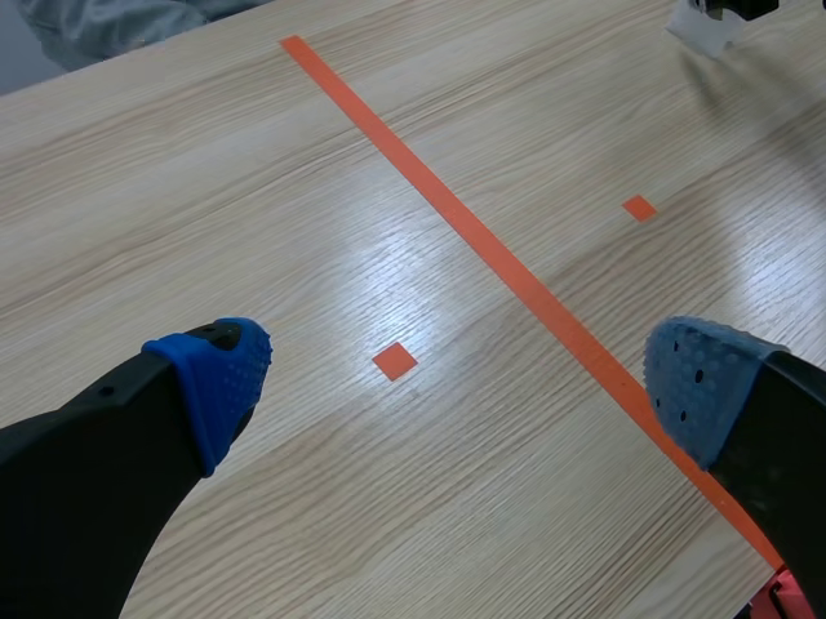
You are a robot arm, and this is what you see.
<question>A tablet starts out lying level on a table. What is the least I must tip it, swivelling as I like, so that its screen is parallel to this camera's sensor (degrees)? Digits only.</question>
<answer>28</answer>
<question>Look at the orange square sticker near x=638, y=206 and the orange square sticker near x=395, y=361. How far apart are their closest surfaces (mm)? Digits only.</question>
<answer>192</answer>
